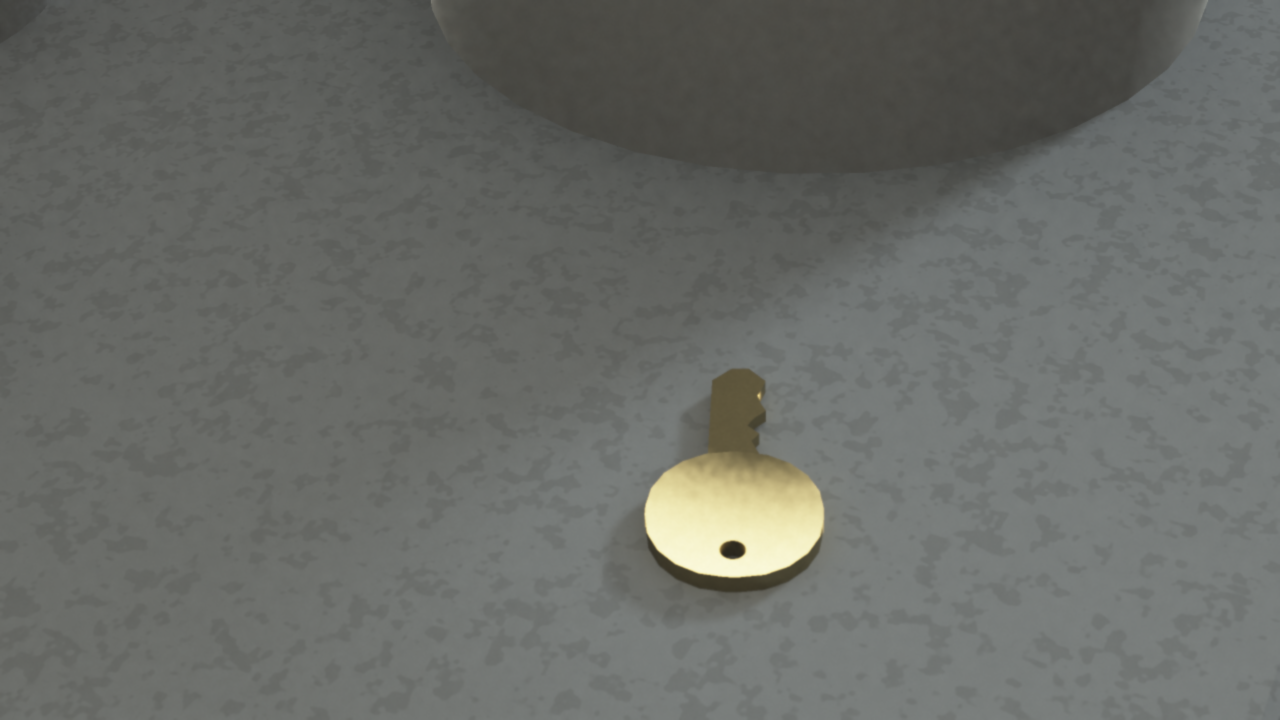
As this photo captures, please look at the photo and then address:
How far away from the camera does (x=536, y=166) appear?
0.366 metres

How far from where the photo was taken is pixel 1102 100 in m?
0.370

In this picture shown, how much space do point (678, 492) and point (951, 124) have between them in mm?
102

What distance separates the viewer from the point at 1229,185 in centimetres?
35.3

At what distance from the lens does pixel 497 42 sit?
0.378 meters

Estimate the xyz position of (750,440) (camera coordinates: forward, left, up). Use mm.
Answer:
(302, -17, -12)

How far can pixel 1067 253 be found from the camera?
34.0cm

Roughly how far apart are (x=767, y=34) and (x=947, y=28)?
31 mm

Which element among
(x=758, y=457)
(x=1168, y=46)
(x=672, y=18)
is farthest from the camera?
(x=1168, y=46)

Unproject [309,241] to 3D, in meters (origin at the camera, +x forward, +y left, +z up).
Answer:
(0.351, 0.059, 0.021)

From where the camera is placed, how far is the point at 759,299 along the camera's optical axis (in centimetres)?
33.3

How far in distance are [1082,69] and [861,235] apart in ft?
0.179

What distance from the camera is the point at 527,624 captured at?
27.8 centimetres

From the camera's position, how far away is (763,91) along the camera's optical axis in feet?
1.150

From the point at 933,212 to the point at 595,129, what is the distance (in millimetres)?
66

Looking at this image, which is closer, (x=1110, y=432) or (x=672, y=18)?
(x=1110, y=432)

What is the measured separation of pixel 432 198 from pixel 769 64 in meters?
0.066

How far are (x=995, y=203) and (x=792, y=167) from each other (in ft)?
0.122

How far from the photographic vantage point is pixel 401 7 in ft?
1.357

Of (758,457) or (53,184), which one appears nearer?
(758,457)

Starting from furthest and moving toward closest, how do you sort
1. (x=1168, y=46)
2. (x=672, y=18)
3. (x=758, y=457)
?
(x=1168, y=46)
(x=672, y=18)
(x=758, y=457)

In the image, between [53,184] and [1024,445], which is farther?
[53,184]

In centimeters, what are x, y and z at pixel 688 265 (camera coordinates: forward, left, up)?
(34.1, -0.8, 1.6)
